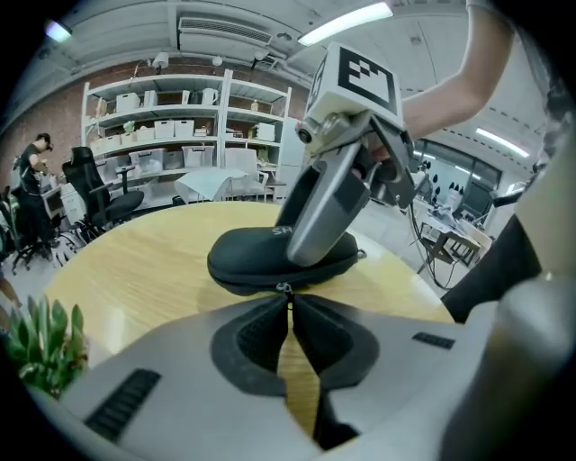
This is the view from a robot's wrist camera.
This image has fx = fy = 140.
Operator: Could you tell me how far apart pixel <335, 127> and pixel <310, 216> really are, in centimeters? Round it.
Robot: About 8 cm.
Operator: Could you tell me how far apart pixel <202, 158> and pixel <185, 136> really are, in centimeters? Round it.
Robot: About 38 cm.
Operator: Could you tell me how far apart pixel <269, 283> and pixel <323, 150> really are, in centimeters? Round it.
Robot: About 13 cm.
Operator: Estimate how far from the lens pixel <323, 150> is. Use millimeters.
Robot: About 118 mm.
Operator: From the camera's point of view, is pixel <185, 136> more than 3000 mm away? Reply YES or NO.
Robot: NO.
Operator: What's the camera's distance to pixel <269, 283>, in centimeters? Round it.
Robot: About 11 cm.
